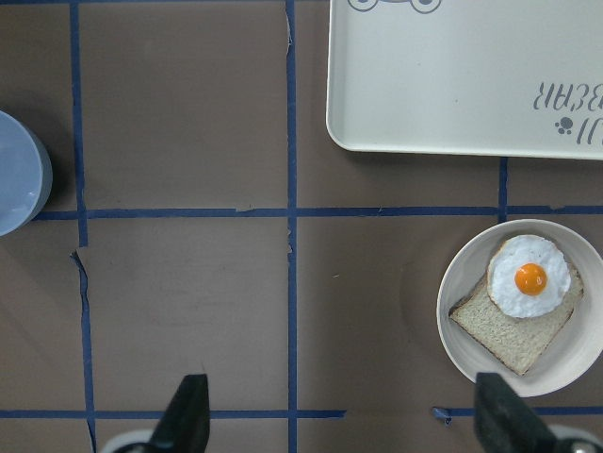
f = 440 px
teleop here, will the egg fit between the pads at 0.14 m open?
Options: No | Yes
Yes
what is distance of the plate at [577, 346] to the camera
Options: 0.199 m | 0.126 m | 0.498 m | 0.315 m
0.498 m
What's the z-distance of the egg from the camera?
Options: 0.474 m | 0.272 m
0.474 m
